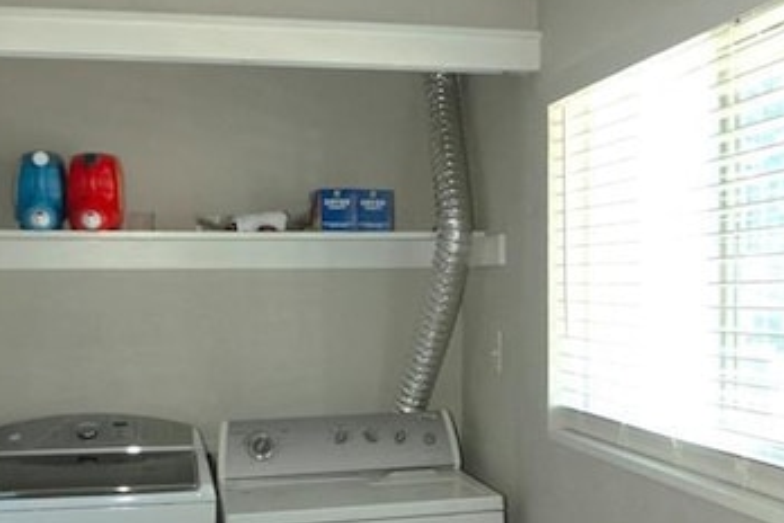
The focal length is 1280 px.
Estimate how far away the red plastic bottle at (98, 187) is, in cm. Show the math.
Opposite edges: (94, 152), (94, 232)
Real size ≈ 23.1 cm
Size in pixels = 232 - 152 = 80 px
Depth = focal length × real size / size in pixels = 1280 × 23.1 / 80 = 369.6 cm
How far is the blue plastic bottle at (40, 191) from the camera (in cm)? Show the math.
Opposite edges: (40, 150), (40, 231)
Real size ≈ 22.8 cm
Size in pixels = 231 - 150 = 81 px
Depth = focal length × real size / size in pixels = 1280 × 22.8 / 81 = 360.3 cm
